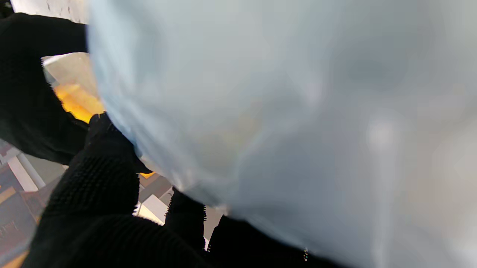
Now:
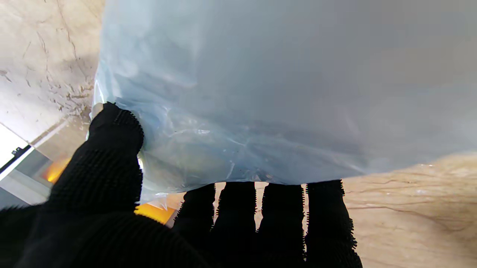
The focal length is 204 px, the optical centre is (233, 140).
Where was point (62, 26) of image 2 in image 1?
out of view
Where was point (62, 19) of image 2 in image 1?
out of view
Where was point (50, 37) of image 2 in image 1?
out of view
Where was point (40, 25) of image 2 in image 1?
out of view
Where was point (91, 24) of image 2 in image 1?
out of view
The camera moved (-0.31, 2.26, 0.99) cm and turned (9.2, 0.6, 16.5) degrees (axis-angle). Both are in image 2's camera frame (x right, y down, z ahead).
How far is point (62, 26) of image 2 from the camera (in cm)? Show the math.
Match in image 1: out of view, so can't triangulate
Depth ≈ 18.0 cm
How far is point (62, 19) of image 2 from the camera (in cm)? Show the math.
Match in image 1: out of view, so can't triangulate
Depth ≈ 17.4 cm
